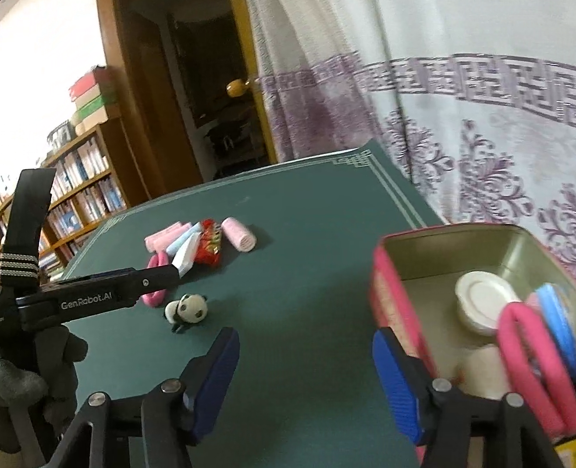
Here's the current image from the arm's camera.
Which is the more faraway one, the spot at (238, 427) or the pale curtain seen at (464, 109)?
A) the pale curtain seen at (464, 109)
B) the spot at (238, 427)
A)

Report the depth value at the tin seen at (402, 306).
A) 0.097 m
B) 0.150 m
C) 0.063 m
B)

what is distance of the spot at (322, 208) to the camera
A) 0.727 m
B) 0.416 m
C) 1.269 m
B)

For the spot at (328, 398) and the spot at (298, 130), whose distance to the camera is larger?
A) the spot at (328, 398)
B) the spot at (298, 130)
B)

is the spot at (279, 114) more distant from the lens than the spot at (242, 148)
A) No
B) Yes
A)

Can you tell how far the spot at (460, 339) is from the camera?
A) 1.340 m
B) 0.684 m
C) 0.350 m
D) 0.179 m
D)

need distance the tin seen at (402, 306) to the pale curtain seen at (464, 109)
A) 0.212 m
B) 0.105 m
A)

